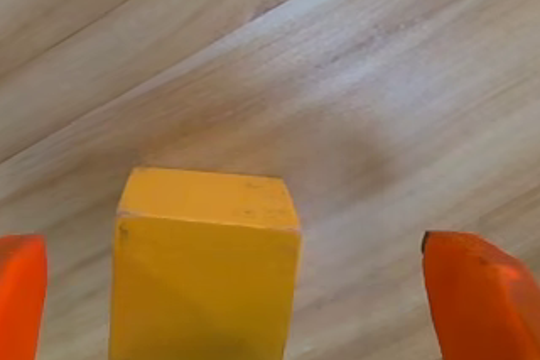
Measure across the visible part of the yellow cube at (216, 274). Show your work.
Physical size ≈ 3.6 cm
Opposite edges: (113, 265), (293, 281)
Apparent size = √((293 - 113)² + (281 - 265)²) = 181 px
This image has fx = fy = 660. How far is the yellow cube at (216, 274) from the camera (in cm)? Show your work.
Distance = focal length × physical size / apparent size = 660 × 3.6 / 181 = 13.1 cm
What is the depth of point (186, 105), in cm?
17.0
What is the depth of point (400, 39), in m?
0.17
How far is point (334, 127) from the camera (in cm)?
17.3
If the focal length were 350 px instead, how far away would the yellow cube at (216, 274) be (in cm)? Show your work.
Distance = focal length × physical size / apparent size = 350 × 3.6 / 181 = 7.0 cm
